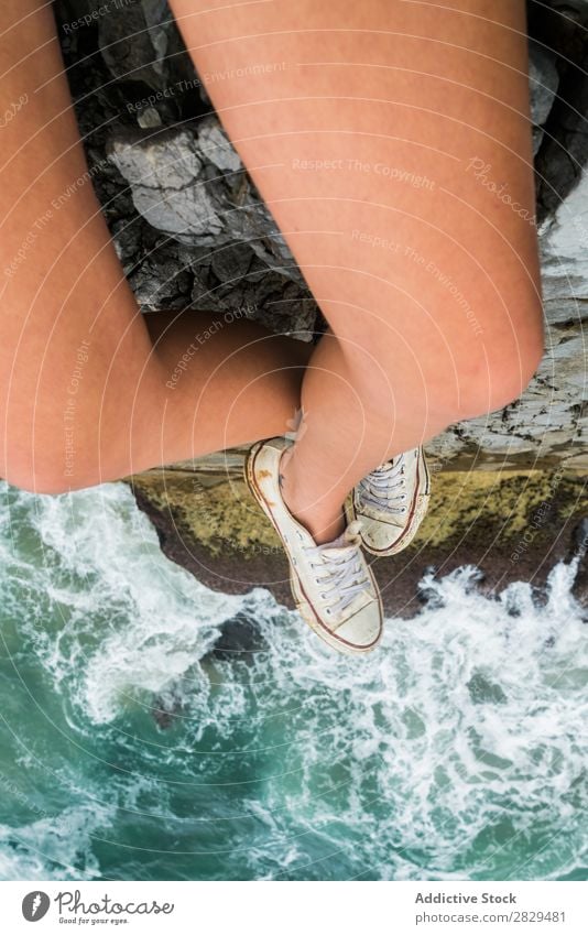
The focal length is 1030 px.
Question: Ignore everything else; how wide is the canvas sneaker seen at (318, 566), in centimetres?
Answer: around 8.3 centimetres

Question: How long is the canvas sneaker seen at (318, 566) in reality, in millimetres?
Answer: around 238 millimetres

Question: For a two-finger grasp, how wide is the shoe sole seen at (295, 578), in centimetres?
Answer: around 8.3 centimetres

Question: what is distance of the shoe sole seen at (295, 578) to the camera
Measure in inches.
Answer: around 41.8 inches

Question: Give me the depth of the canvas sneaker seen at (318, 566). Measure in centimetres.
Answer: around 102.8 centimetres

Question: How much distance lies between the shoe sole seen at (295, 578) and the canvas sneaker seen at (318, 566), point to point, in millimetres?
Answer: around 44 millimetres

